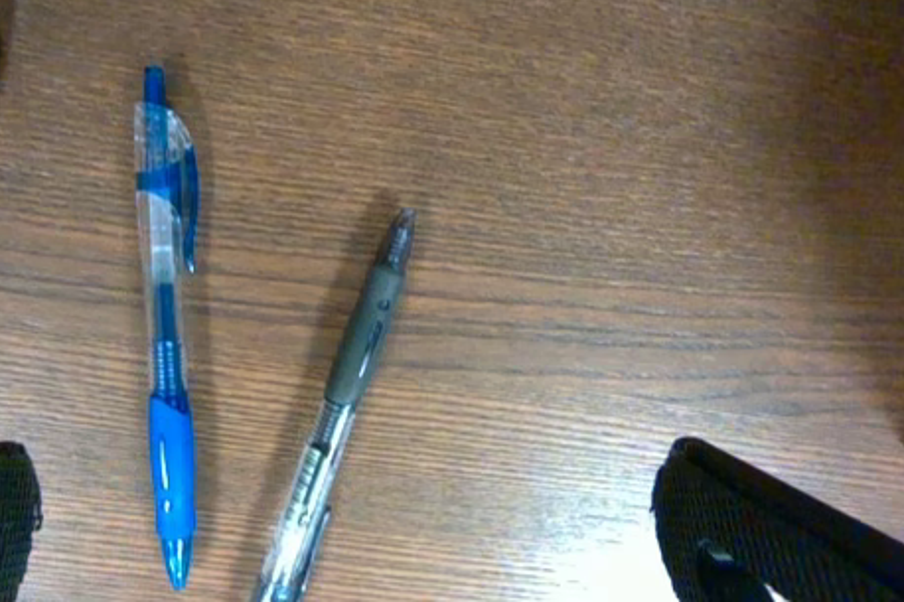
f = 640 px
Question: Project the centers of the blue pen @ (168,198) and the grey pen @ (304,520) onto the image's horizontal axis. Which end of the resulting interval, right or left, comes from the blue pen @ (168,198)?
A: right
B: left
Answer: B

Question: If the image were rotated 90 degrees clockwise, would the grey pen @ (304,520) be below or above the blue pen @ (168,198)?
A: below
B: above
Answer: A

Question: Suppose the wrist-camera picture is spun 180 degrees. Of the grey pen @ (304,520) or the blue pen @ (168,198), which ends up closer to the image's bottom?
A: the blue pen
B: the grey pen
Answer: A

